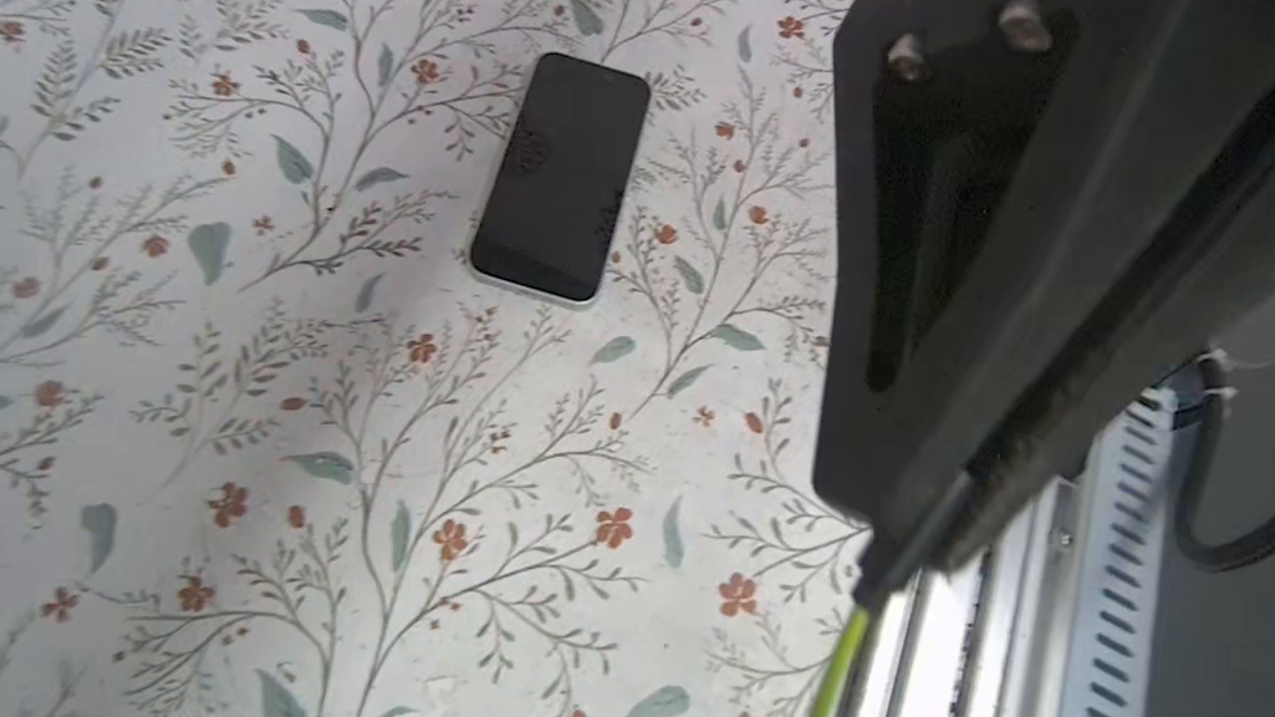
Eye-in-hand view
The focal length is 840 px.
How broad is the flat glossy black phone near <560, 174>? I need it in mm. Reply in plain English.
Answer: To grasp the flat glossy black phone near <560, 174>, the gripper must open about 65 millimetres.
